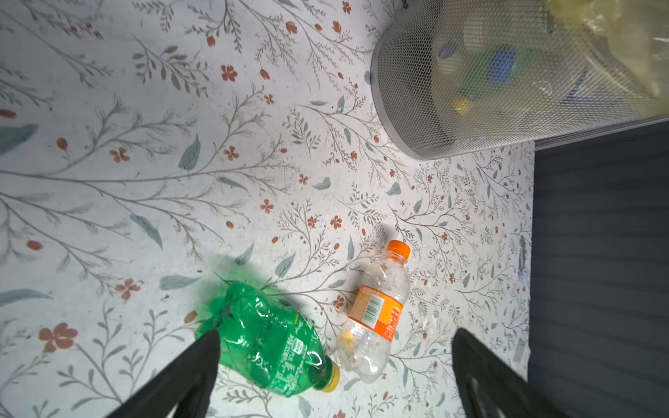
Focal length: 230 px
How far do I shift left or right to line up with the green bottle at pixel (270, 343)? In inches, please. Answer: About 2.3in left, I think.
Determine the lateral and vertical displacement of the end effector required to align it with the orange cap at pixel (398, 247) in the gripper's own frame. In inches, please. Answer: It's 3.3in right and 3.7in down in the gripper's frame.
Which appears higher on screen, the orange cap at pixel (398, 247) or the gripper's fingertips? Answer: The orange cap at pixel (398, 247) is higher in the shot.
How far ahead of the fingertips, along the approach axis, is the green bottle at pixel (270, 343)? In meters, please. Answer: Estimated 0.075m.
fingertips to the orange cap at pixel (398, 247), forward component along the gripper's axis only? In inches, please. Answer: Roughly 7.5in.
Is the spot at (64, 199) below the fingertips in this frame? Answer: No.
